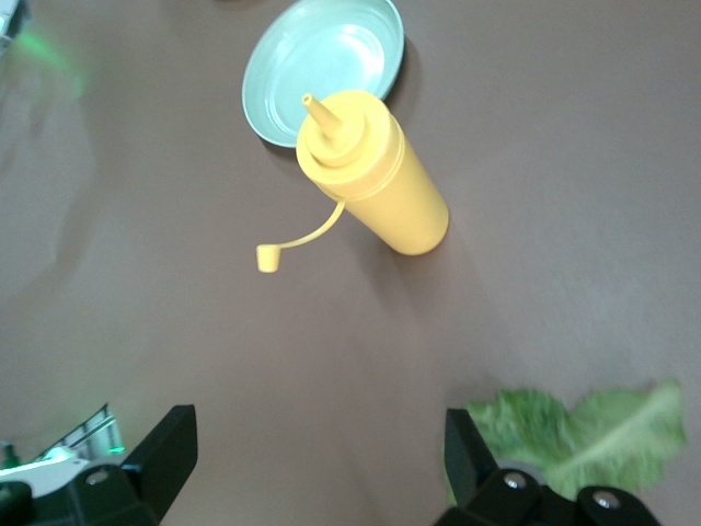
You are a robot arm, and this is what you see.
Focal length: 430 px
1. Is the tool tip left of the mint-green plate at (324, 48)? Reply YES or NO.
NO
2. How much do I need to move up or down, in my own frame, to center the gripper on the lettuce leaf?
0.065 m down
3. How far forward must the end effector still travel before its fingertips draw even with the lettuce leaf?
~0.100 m
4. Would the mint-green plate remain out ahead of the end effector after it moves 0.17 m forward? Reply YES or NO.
YES
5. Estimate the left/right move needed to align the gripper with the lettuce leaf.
0.183 m to the right
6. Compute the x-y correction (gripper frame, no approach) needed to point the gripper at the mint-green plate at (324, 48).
0.019 m to the left, 0.269 m up
